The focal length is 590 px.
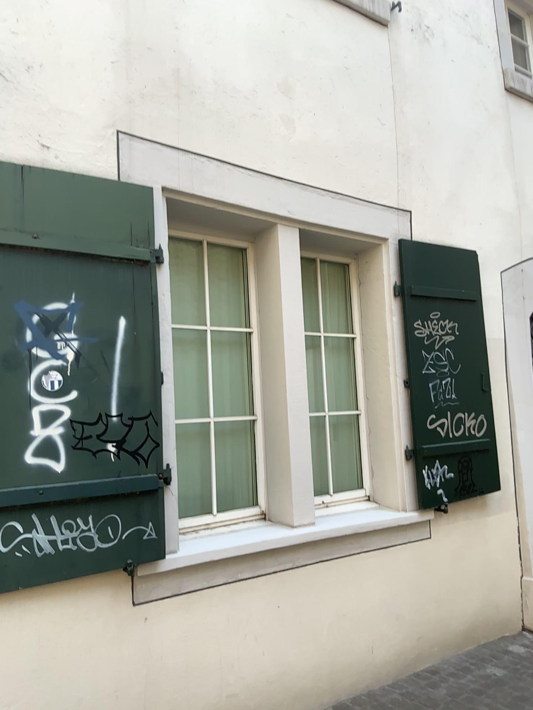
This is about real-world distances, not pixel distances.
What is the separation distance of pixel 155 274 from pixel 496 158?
3.17m

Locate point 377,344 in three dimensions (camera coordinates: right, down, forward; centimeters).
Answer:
(70, -6, 378)

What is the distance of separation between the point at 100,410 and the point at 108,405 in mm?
42

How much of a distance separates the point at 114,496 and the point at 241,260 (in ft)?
5.27

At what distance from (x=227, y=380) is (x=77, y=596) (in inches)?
54.2

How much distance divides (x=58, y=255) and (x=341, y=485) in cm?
223

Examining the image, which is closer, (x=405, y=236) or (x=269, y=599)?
(x=269, y=599)

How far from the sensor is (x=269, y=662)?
288cm

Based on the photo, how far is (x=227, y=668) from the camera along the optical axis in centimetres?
274

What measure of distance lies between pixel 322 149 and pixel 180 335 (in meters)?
1.39

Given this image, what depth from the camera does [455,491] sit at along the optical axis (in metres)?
3.89

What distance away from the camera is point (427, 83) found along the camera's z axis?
4137 mm

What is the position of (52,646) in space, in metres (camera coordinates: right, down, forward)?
(-0.83, 1.13, 2.29)

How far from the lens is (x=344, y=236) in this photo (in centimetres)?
360

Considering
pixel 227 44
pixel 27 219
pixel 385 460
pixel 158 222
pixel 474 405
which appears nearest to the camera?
pixel 27 219

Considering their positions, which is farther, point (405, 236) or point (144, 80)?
point (405, 236)

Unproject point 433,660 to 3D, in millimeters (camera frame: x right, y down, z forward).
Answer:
(998, 1855, 3580)

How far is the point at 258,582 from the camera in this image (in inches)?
115

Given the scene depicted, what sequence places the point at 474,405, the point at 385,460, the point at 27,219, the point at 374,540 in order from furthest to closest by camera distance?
1. the point at 474,405
2. the point at 385,460
3. the point at 374,540
4. the point at 27,219

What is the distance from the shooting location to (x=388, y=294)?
3707 mm

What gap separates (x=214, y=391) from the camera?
3230 millimetres

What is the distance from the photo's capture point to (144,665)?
2.50 m

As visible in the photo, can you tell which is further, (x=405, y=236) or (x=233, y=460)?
(x=405, y=236)
